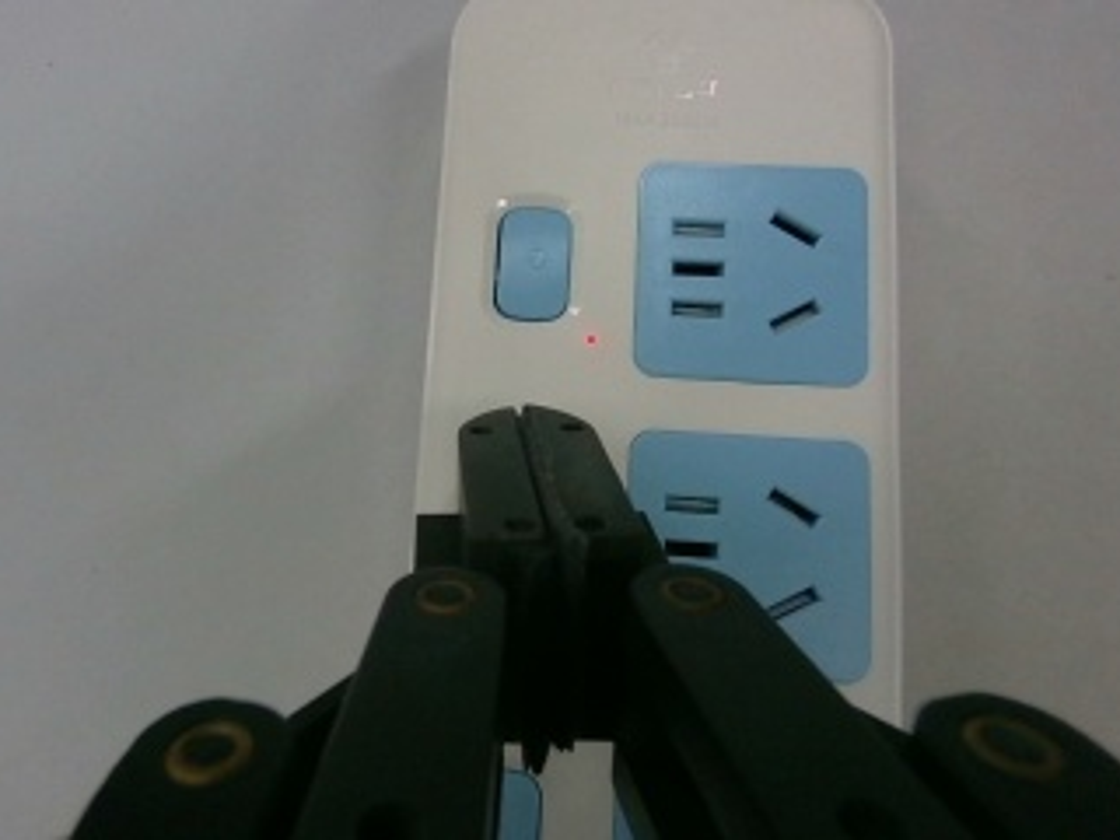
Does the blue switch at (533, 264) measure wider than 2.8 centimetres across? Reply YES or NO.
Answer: NO
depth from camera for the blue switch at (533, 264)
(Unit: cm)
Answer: 12.1 centimetres
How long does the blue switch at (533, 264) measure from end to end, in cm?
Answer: 1.9 centimetres
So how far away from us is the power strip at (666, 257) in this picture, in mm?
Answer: 119 millimetres
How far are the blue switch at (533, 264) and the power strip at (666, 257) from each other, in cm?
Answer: 2.1 centimetres
